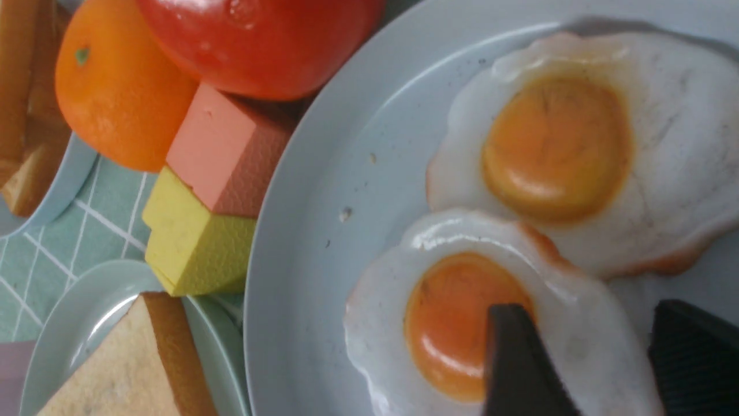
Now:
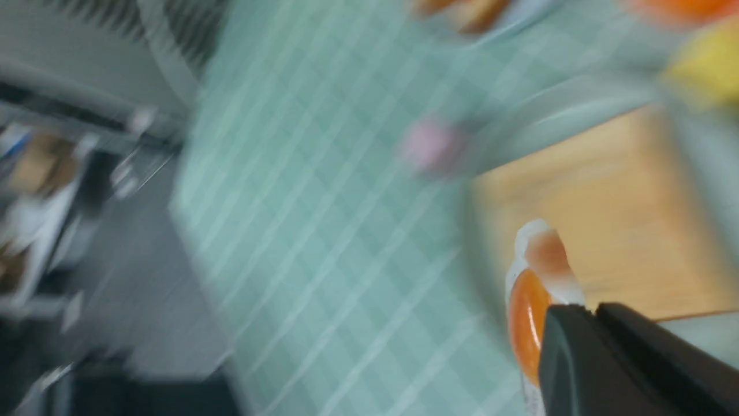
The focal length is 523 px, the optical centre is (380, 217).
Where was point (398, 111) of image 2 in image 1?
[17, 302]
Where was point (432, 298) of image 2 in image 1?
out of view
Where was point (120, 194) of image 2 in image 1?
out of view
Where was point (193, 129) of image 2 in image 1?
out of view
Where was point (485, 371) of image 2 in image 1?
out of view
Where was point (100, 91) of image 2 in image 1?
out of view
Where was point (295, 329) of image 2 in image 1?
out of view
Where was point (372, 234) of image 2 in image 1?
out of view
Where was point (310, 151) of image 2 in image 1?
out of view
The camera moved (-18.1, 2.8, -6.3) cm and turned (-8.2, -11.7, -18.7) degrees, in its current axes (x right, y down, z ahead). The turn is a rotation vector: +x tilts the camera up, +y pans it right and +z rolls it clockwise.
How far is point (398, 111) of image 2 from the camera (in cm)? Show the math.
In image 1: (17, 302)
Lens distortion: small
With the camera's turn undone = (17, 302) rotated by (8.2, 11.7, 18.7) degrees = (160, 131)
Disparity in x = 160 - 398 = -238 px
Pixels from centre = 160 - 380 = -220 px
Depth = (focal length * move right - pixels from centre * move ahead) / disparity = (523 * (-18.1) - (-220) * (-6.3)) / (-238) = (-9466.3 - 1386) / (-238) = -10852.3 / (-238) = 45.6 cm
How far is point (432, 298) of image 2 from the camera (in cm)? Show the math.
In image 1: out of view, so can't triangulate
Depth by eye ~ 39.4 cm
